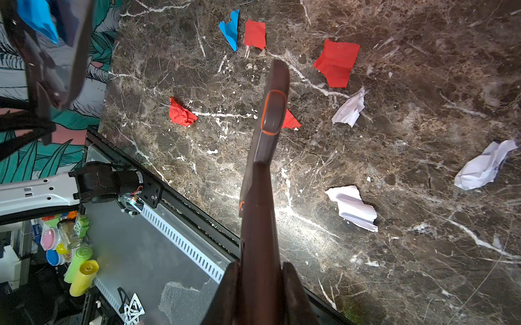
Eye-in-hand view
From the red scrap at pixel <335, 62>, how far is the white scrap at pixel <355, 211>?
23.6 cm

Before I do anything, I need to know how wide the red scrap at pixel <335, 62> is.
5.8 cm

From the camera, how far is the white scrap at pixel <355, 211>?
29.8 cm

